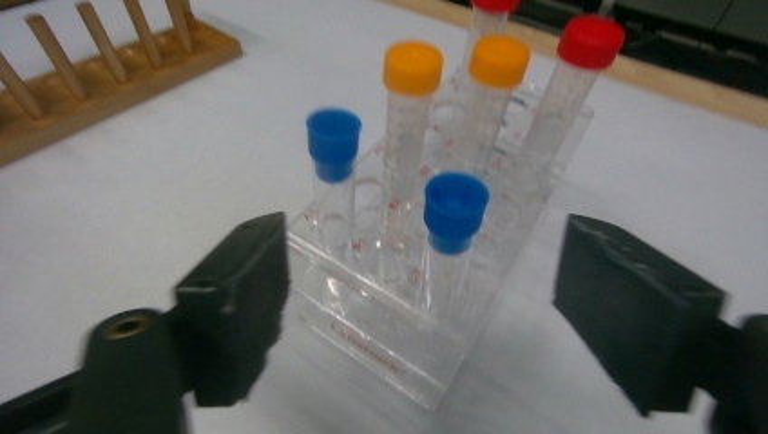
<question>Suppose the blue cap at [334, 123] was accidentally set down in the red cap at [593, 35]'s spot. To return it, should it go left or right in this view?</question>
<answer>Left</answer>
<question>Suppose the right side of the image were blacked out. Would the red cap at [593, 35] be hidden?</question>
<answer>Yes</answer>
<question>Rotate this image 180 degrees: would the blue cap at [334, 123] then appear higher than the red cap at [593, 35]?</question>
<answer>Yes</answer>
